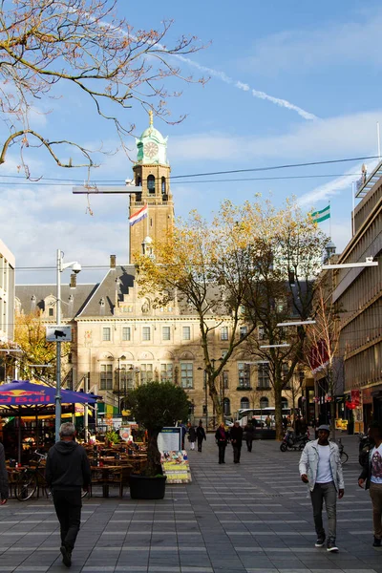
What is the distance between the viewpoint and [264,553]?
38.8 feet

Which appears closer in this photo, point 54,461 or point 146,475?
point 54,461

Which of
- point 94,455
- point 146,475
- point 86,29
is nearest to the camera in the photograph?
point 86,29

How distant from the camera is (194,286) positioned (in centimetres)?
5272

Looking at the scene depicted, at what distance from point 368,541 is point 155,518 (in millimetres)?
4656

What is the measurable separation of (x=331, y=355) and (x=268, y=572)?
32.1 metres

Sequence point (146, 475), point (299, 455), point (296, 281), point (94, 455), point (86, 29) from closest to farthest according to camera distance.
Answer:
1. point (86, 29)
2. point (146, 475)
3. point (94, 455)
4. point (299, 455)
5. point (296, 281)

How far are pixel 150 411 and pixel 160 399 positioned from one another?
436 mm

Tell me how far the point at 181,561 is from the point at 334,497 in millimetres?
2441

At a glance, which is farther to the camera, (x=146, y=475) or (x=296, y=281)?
(x=296, y=281)

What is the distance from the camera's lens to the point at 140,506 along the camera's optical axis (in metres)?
18.5

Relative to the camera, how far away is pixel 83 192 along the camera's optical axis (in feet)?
52.5

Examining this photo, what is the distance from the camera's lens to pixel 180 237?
51.5m

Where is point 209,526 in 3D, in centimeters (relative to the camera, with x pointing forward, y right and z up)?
(1496, 32, -411)

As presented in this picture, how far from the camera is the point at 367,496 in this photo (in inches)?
800

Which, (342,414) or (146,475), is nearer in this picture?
(146,475)

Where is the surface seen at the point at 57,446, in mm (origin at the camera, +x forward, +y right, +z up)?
(11273, -1717, -2061)

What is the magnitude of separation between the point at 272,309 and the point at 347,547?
136ft

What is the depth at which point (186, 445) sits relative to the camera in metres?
59.6

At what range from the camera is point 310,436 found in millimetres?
59750

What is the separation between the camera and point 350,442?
50.1 metres

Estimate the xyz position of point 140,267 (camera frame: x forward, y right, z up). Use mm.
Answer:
(54562, -3127, 1161)

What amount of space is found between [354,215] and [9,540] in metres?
60.0
